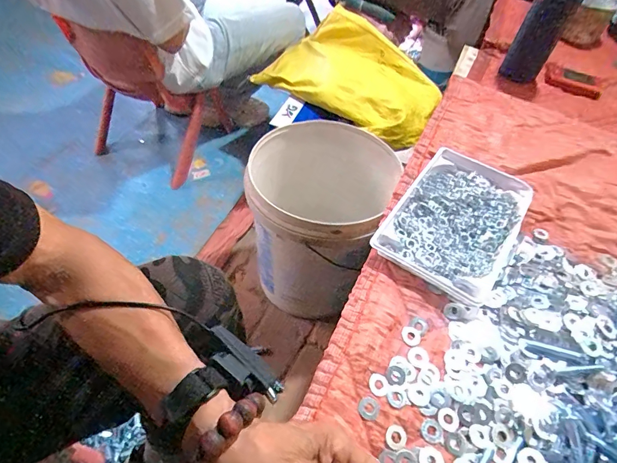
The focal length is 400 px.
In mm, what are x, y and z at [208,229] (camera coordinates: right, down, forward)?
(-282, -7, 1114)

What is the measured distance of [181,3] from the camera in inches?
28.09

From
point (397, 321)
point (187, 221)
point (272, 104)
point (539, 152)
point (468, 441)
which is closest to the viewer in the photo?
point (468, 441)

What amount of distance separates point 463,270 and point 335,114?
559 mm

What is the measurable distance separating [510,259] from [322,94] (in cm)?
62.4

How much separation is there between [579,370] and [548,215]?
23.9 centimetres

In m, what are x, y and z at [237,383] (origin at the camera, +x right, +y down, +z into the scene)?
(-0.057, 0.122, 0.318)

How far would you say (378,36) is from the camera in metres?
0.974

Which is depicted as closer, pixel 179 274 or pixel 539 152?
pixel 179 274

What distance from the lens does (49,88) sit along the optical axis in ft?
4.048

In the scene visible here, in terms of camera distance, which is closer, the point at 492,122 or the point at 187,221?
the point at 492,122

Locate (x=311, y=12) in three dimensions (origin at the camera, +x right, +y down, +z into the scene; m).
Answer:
(0.011, -0.783, 1.411)

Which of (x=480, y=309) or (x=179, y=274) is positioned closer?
(x=179, y=274)

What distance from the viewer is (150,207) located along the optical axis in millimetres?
1122

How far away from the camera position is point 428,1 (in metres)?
1.173

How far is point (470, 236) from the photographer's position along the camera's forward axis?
20.99 inches

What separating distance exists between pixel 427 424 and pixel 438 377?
51 millimetres

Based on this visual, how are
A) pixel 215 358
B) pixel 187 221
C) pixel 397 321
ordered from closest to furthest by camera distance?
pixel 215 358
pixel 397 321
pixel 187 221

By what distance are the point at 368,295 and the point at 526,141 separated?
1.340 ft

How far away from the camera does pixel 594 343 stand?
1.397 ft

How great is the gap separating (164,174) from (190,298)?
894mm

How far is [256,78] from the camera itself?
103.2 centimetres

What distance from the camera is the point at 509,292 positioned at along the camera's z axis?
48.2 cm
